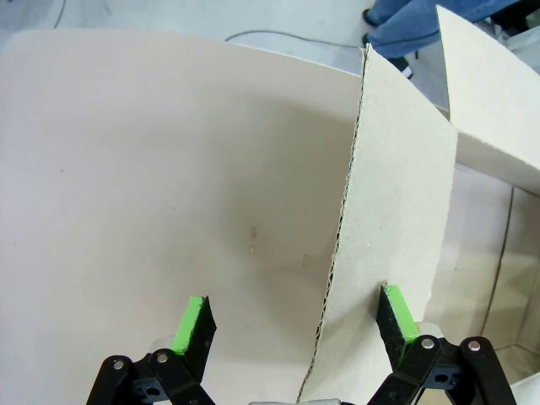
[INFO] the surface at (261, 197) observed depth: 27.4 cm.
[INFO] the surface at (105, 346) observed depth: 25.5 cm.
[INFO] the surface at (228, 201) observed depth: 26.9 cm.
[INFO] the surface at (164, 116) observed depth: 25.5 cm.
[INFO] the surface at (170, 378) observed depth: 8.0 cm.
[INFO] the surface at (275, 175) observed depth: 27.5 cm.
